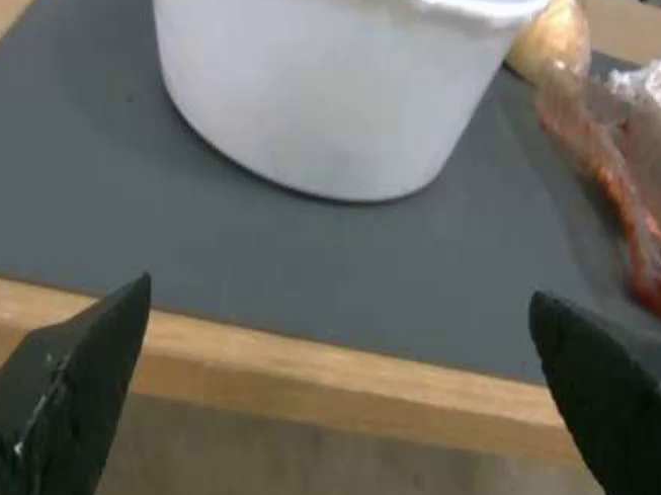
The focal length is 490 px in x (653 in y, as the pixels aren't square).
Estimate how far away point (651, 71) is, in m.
0.45
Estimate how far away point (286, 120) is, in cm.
23.6
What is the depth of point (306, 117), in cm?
23.4
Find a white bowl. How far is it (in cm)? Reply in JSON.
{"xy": [332, 63], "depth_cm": 21.5}
